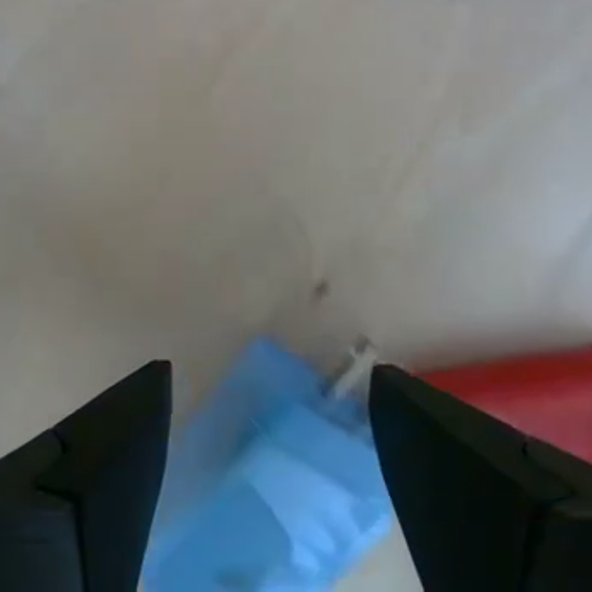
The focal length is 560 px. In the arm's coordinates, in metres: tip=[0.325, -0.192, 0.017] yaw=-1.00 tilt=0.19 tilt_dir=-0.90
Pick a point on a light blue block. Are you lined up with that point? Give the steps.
Light blue block: pixel (274, 488)
Where the gripper would land: (244, 342)
Error right in the picture ≈ 0.003 m
Error up in the picture ≈ -0.029 m
Picture right, in the arm's axes = (cos(yaw), sin(yaw)) = (cos(-1.00), sin(-1.00)) = (0.540, -0.841)
Picture up, in the arm's axes = (-sin(yaw), cos(yaw)) = (0.841, 0.540)
Move = error right × picture right + error up × picture up = 0.003 × (0.540, -0.841) + (-0.029) × (0.841, 0.540) = (-0.023, -0.018) m
Target = tip + move = (0.325, -0.192) + (-0.023, -0.018) = (0.302, -0.210) m
Length of the move = √((-0.023)² + (-0.018)²) = 0.029 m
Lined up (within 0.02 m)? 0.029 ≥ 0.02, so no
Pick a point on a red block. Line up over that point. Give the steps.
Red block: pixel (546, 402)
Where the gripper would land: (244, 342)
Error right in the picture ≈ 0.071 m
Error up in the picture ≈ -0.016 m
Picture right, in the arm's axes = (cos(yaw), sin(yaw)) = (cos(-1.00), sin(-1.00)) = (0.540, -0.841)
Picture up, in the arm's axes = (-sin(yaw), cos(yaw)) = (0.841, 0.540)
Move = error right × picture right + error up × picture up = 0.071 × (0.540, -0.841) + (-0.016) × (0.841, 0.540) = (0.025, -0.068) m
Target = tip + move = (0.325, -0.192) + (0.025, -0.068) = (0.350, -0.260) m
Length of the move = √(0.025² + (-0.068)²) = 0.072 m
Already lined up (within 0.02 m)? 0.072 ≥ 0.02, so no
